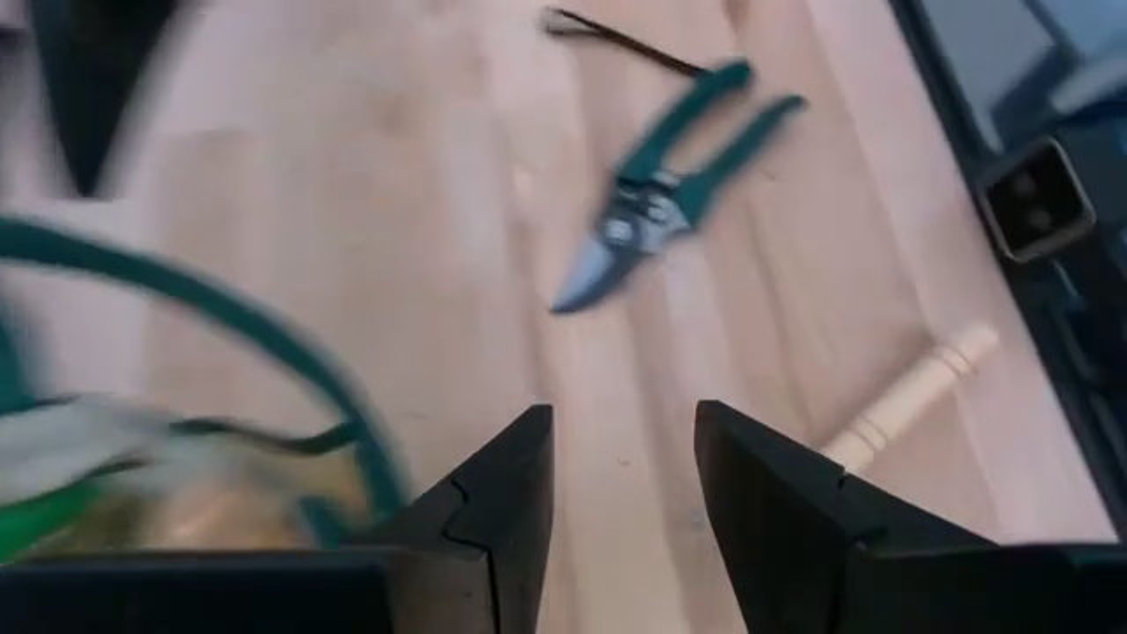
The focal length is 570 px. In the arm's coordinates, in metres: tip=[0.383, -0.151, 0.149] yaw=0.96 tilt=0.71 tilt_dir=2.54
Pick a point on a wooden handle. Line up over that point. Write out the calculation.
Wooden handle: at (953, 360)
Going straight down, the gripper lands at: (595, 487)
Offset right in the image ≈ 0.149 m
Offset up in the image ≈ 0.048 m
Image right, in the arm's axes = (cos(yaw), sin(yaw)) = (cos(0.96), sin(0.96)) = (0.574, 0.819)
Image up, in the arm's axes = (-sin(yaw), cos(yaw)) = (-0.819, 0.574)
Move = offset right × image right + offset up × image up = 0.149 × (0.574, 0.819) + 0.048 × (-0.819, 0.574) = (0.046, 0.150) m
New position = tip + move = (0.383, -0.151) + (0.046, 0.150) = (0.429, -0.001) m
Distance to move = √(0.046² + 0.150²) = 0.157 m
Already lined up (within 0.02 m)? 0.157 ≥ 0.02, so no
